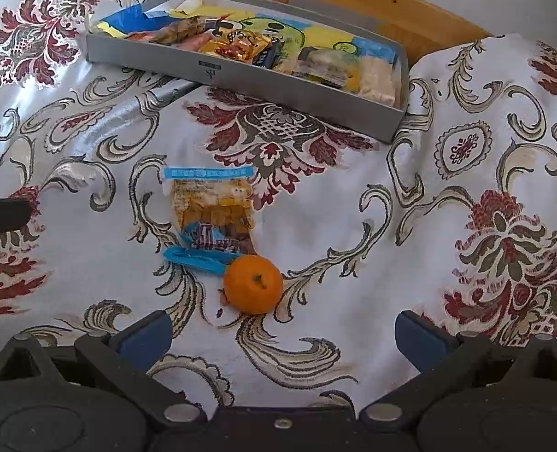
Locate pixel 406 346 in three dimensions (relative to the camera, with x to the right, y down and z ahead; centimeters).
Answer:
(4.6, 4.4, 11.3)

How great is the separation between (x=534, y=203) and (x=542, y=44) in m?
0.283

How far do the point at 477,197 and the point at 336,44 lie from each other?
0.336 m

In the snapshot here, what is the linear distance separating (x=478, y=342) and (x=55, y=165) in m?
0.305

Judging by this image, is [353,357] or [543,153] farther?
[543,153]

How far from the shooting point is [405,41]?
438mm

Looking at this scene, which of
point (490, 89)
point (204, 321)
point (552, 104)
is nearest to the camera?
point (204, 321)

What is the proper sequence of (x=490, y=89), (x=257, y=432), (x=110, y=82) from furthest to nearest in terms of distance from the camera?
(x=110, y=82), (x=490, y=89), (x=257, y=432)

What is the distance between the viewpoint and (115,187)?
0.837ft

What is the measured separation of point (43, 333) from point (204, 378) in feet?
0.306

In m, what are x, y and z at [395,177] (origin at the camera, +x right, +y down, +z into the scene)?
(0.093, -0.039, 0.261)

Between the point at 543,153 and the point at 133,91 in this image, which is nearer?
the point at 543,153

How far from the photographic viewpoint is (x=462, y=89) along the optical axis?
1.037 ft

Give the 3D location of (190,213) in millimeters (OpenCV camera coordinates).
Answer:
(-64, -9, 245)

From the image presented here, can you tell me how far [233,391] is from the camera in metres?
0.150

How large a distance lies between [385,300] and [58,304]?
205 millimetres

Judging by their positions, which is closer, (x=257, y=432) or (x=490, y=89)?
(x=257, y=432)

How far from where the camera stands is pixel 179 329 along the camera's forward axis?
0.188 m

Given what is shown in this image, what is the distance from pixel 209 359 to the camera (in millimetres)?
159

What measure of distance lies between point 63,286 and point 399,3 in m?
0.529

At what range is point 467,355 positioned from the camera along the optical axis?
0.240ft

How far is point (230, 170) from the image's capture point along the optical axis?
0.888 feet

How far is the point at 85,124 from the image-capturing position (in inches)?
9.99
